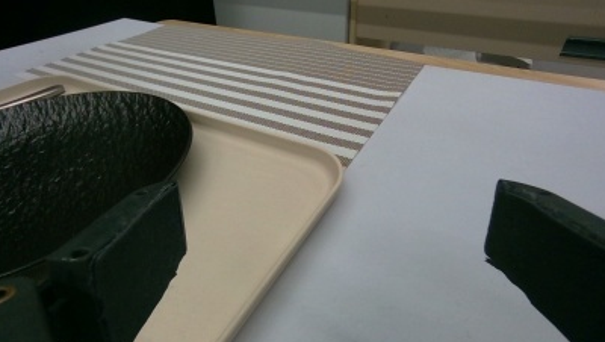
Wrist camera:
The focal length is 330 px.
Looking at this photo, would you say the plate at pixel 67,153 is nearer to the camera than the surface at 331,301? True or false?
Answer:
False
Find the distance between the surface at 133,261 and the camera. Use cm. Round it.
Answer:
Looks like 7cm.
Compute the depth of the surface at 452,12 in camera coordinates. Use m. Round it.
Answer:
It's about 1.24m away.
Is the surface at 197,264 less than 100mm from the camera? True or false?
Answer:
False
